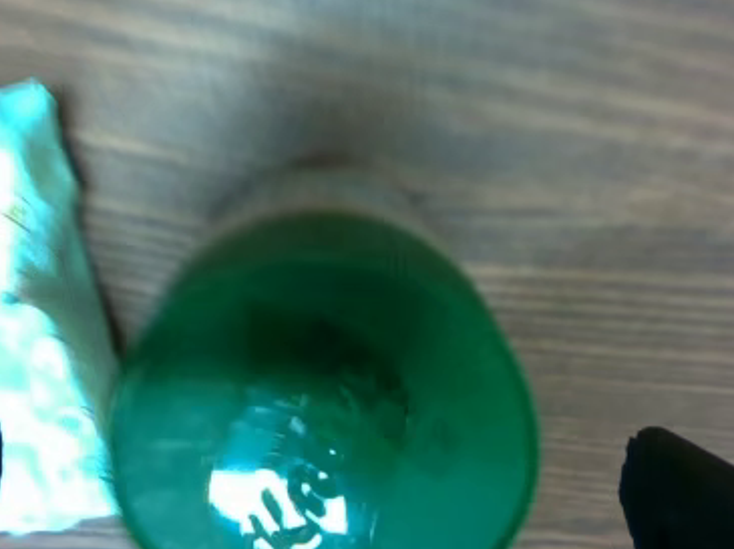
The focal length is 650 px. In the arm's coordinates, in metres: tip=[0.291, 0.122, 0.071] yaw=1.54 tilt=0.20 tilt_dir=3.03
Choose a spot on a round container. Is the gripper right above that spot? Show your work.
Round container: at (326, 435)
Spot straight below the gripper: (312, 458)
Gap right in the image: about 0.002 m
Gap up in the image: about 0.010 m
Image right, in the arm's axes = (cos(yaw), sin(yaw)) = (cos(1.54), sin(1.54)) = (0.031, 1.000)
Image up, in the arm's axes = (-sin(yaw), cos(yaw)) = (-1.000, 0.031)
Move = gap right * image right + gap up * image up = 0.002 * (0.031, 1.000) + 0.010 * (-1.000, 0.031) = (-0.010, 0.002) m
Goal = tip + move = (0.291, 0.122) + (-0.010, 0.002) = (0.281, 0.124) m
Length of the move = sqrt((-0.010)^2 + 0.002^2) = 0.010 m
Lined up (within 0.02 m)? 0.010 < 0.02, so yes
